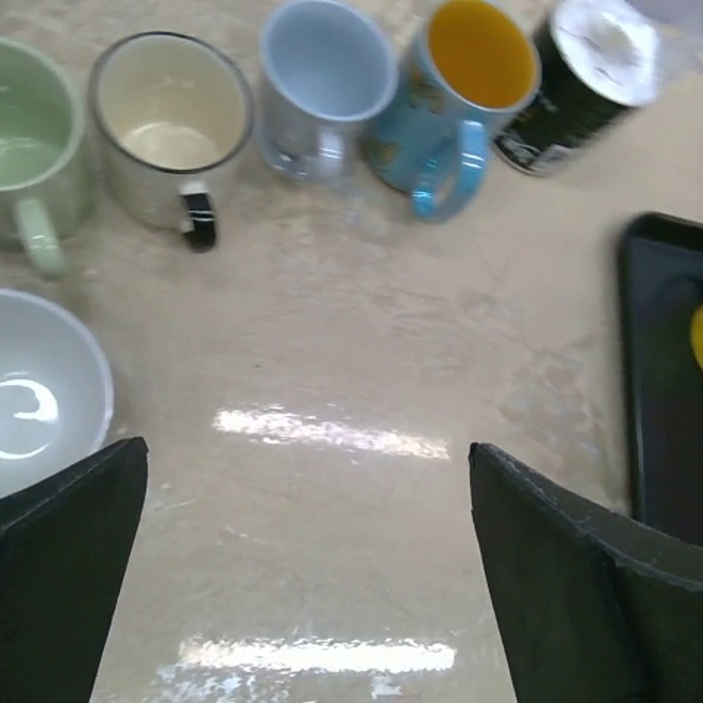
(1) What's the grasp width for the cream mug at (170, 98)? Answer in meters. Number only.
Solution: 0.081
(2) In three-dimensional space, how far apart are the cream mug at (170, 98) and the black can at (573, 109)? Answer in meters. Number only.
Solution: 0.285
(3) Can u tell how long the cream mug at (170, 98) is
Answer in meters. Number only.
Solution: 0.115
